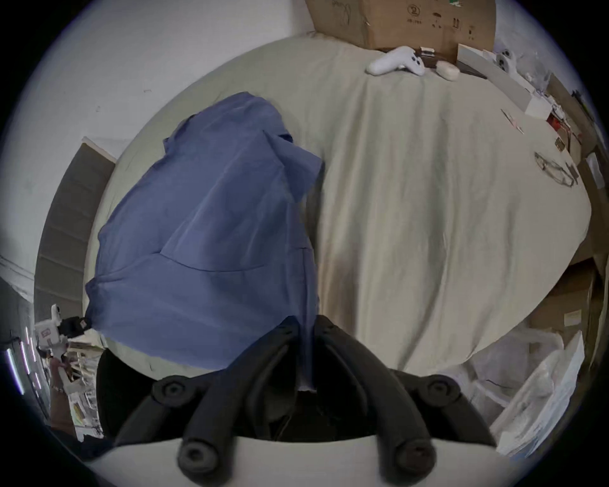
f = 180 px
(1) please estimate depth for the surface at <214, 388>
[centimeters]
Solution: 4.4 cm
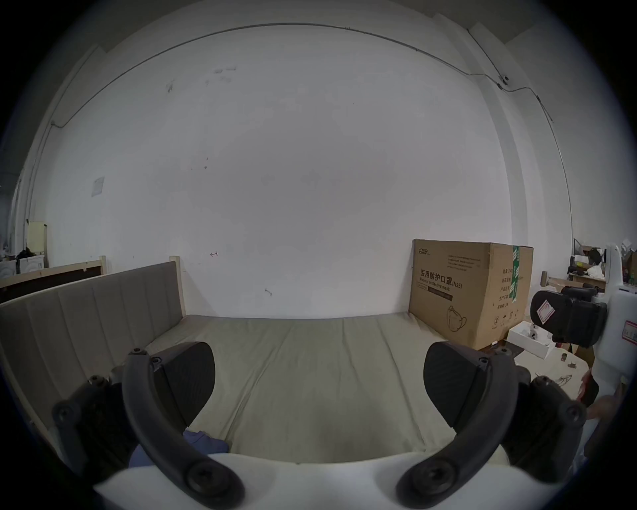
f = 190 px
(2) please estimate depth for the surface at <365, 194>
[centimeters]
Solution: 108.4 cm
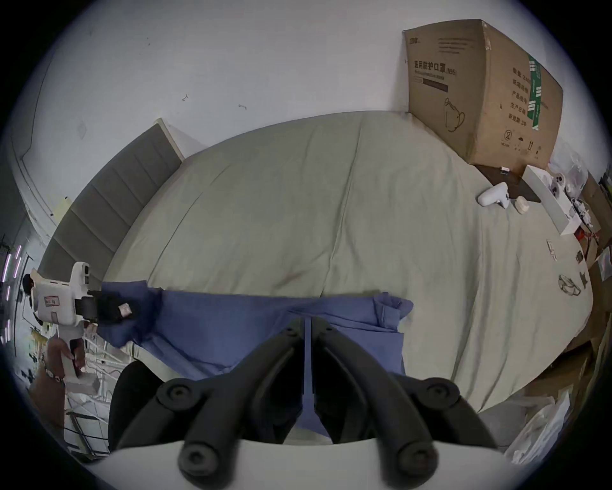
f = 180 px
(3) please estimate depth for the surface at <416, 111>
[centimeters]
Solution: 64.5 cm
